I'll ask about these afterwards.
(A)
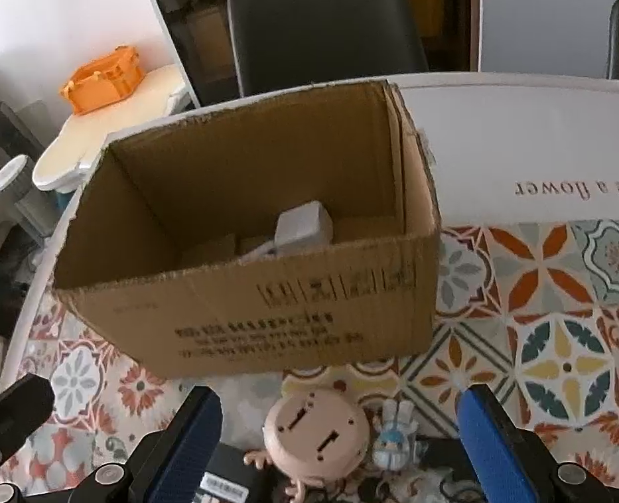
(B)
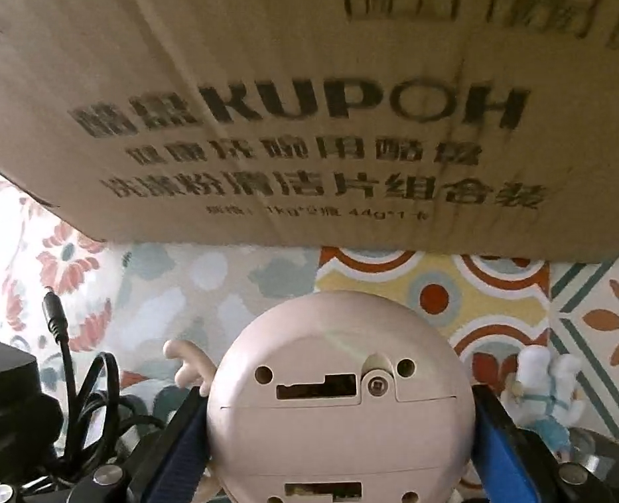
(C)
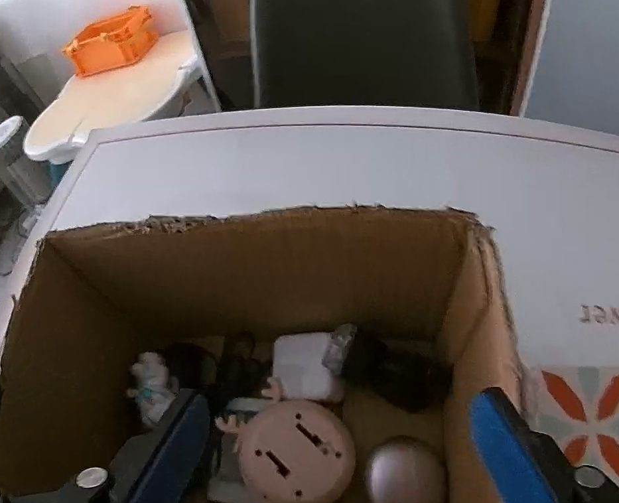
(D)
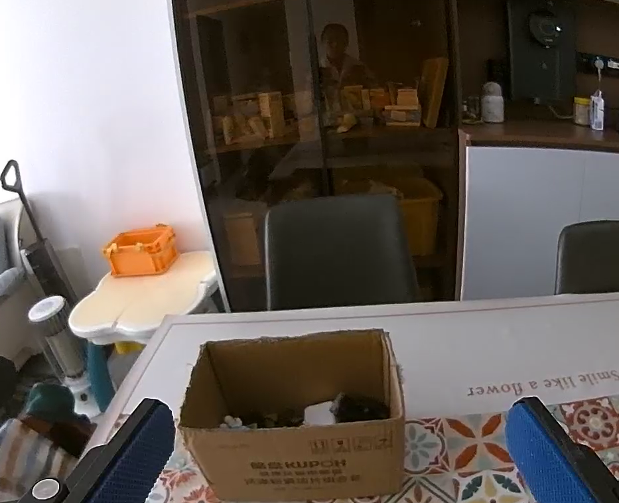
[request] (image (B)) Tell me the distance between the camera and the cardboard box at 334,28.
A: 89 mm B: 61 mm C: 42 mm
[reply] B
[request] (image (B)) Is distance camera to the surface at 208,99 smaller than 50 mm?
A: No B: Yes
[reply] A
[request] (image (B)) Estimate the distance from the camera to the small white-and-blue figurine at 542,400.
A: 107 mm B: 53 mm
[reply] A
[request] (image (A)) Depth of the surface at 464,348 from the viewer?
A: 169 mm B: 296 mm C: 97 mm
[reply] B
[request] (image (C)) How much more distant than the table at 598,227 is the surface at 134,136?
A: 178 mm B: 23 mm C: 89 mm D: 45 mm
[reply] A
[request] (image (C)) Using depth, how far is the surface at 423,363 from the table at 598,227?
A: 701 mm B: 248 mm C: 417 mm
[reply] B
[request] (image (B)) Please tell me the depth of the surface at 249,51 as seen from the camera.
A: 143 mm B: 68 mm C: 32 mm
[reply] B
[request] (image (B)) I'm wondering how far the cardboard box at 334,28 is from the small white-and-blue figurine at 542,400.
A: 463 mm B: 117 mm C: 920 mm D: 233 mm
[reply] B
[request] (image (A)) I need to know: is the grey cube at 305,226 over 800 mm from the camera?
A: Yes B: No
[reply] B
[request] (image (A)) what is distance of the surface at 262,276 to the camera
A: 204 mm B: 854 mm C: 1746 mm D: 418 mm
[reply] A
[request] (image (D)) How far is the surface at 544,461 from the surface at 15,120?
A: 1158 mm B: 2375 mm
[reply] B
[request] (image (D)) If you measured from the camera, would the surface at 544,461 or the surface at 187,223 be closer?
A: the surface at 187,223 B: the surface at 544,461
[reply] B
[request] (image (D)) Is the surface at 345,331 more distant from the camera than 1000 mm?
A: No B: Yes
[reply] A
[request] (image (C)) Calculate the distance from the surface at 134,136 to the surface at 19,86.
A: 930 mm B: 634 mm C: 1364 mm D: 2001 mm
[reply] C
